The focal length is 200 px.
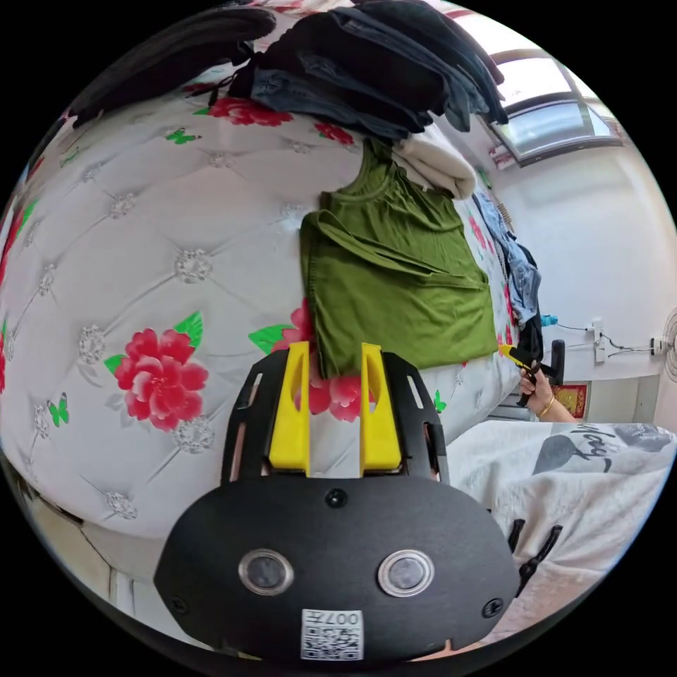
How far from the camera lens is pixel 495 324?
0.587 metres

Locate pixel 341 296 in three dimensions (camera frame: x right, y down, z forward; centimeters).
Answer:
(0.1, -5.8, 23.9)

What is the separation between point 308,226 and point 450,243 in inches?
15.93

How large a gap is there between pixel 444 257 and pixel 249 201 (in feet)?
1.336

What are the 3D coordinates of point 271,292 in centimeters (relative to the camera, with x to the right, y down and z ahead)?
(-7.3, -5.5, 20.0)

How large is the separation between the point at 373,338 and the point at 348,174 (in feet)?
0.978

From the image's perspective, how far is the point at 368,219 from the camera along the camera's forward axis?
0.923ft

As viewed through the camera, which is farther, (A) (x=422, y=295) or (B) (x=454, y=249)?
(B) (x=454, y=249)

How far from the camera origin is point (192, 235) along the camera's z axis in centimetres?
15.6

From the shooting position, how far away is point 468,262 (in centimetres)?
47.7

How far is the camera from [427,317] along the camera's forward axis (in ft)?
1.048

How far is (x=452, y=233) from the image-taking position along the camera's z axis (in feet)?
1.477

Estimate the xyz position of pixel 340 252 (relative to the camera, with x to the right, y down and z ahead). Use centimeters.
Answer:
(0.0, -11.8, 24.0)

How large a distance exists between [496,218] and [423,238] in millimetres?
1038

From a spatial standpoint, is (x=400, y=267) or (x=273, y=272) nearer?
(x=273, y=272)

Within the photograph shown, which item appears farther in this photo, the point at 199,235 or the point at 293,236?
the point at 293,236

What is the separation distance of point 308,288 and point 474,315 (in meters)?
0.410

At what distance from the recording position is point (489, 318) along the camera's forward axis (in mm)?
474

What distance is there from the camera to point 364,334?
0.826 ft

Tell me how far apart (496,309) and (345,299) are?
71.1 centimetres

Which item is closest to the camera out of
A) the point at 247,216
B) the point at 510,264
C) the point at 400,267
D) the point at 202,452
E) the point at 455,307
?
the point at 202,452

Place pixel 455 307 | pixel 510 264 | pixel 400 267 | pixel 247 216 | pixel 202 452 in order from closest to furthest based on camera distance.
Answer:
pixel 202 452
pixel 247 216
pixel 400 267
pixel 455 307
pixel 510 264

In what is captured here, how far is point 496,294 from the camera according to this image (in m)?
0.648
